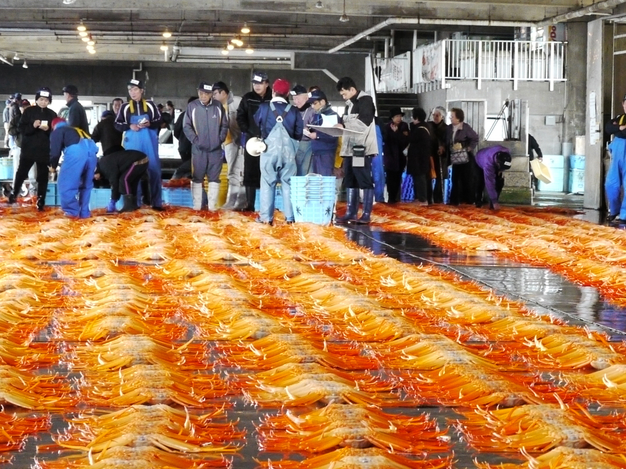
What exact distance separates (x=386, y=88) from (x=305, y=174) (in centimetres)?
2489

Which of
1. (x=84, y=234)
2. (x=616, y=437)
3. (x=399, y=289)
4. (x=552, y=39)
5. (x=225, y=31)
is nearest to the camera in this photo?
(x=616, y=437)

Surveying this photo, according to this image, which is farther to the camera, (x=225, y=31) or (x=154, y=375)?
(x=225, y=31)

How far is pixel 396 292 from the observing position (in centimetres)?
891

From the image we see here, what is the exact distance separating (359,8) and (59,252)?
20356 mm

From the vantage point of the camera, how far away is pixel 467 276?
33.2 feet

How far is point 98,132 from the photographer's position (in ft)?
63.5

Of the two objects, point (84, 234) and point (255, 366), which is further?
point (84, 234)

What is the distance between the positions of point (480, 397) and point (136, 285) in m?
3.91

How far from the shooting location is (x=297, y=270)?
32.5 ft

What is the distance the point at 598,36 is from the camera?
79.1 feet

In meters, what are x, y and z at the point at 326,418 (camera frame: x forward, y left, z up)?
(4.75, -0.05, -0.65)

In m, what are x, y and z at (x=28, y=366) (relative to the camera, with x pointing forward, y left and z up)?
(5.98, 1.24, -0.58)

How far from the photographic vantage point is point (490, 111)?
33.7 meters

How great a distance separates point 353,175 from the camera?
16.9 meters

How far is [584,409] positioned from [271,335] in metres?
1.97

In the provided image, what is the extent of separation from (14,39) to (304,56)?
9384 millimetres

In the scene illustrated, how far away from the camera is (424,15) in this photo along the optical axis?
32.3m

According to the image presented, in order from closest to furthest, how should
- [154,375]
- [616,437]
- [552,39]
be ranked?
1. [616,437]
2. [154,375]
3. [552,39]

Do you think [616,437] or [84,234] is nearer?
[616,437]

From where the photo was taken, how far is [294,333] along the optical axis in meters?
6.85

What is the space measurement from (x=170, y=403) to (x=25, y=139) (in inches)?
558

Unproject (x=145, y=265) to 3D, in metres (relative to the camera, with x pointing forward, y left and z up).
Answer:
(10.59, 1.29, -0.24)
